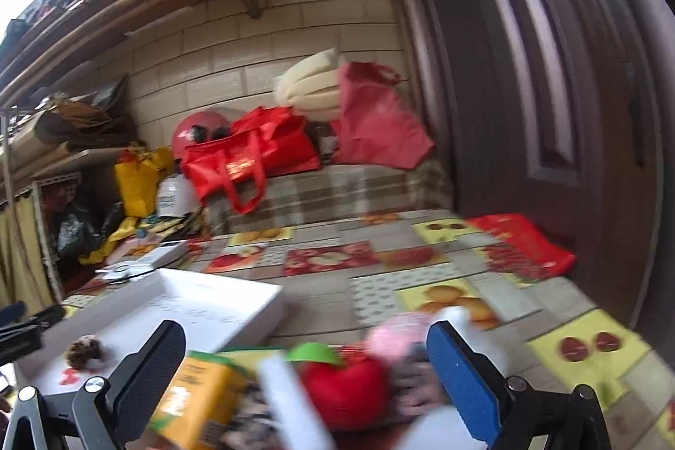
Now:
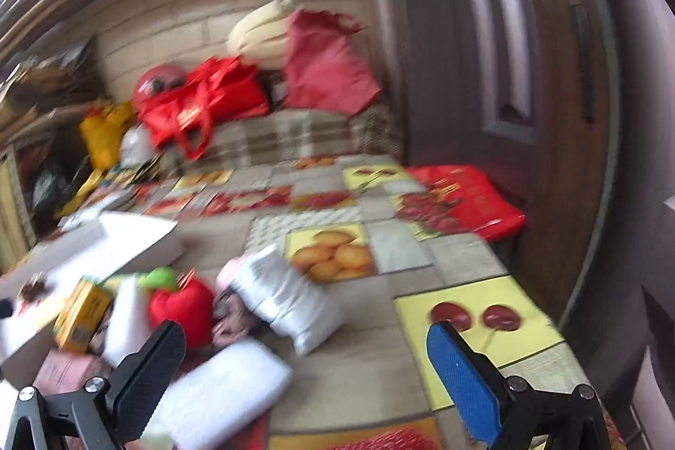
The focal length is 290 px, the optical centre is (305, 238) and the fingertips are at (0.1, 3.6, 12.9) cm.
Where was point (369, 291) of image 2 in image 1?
[506, 339]
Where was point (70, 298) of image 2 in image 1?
[180, 379]
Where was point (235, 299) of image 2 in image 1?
[431, 368]
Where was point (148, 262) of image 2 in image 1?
[258, 330]
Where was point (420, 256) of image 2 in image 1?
[529, 303]
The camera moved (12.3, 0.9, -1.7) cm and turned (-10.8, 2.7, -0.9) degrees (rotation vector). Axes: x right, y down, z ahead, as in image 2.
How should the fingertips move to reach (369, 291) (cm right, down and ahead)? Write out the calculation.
Same point in image 1: (506, 339)
Lens distortion: too large to triangulate
Estimated depth ≈ 25.9 cm
Right of the camera ≈ 5.9 cm
Down from the camera ≈ 4.9 cm
From the fingertips = (right, down, depth) − fingertips = (5.9, 4.9, 25.9) − (0.1, 3.6, 12.9) = (5.8, 1.3, 13.0) cm
Would closing now pinch that exact spot? no
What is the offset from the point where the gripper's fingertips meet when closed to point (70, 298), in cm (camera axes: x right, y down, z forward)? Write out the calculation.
Same point in image 1: (180, 379)
Lens distortion: too large to triangulate
Estimated depth ≈ 19.9 cm
Right of the camera ≈ -21.8 cm
Down from the camera ≈ 5.5 cm
From the fingertips = (right, down, depth) − fingertips = (-21.8, 5.5, 19.9) − (0.1, 3.6, 12.9) = (-21.9, 1.9, 7.0) cm
Would closing now pinch that exact spot? no
